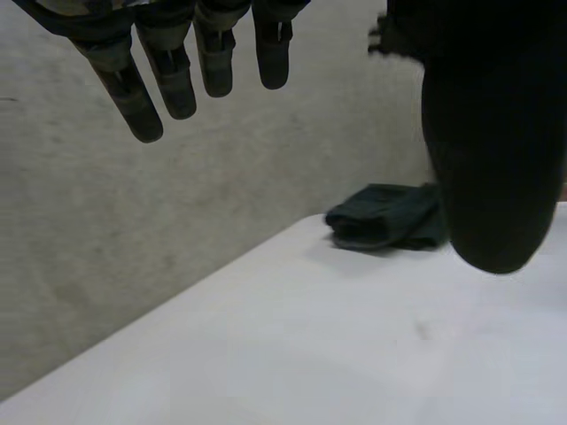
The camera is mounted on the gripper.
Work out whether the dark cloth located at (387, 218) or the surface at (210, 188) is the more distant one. surface at (210, 188)
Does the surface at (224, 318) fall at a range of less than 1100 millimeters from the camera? Yes.
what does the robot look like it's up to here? It seems to be reaching toward a dark folded cloth on a white table, maybe to pick it up or fold it.
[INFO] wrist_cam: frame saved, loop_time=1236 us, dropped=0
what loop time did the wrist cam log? 1236 us
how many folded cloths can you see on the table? Just one.
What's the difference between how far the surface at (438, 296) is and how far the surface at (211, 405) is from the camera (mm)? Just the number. 67
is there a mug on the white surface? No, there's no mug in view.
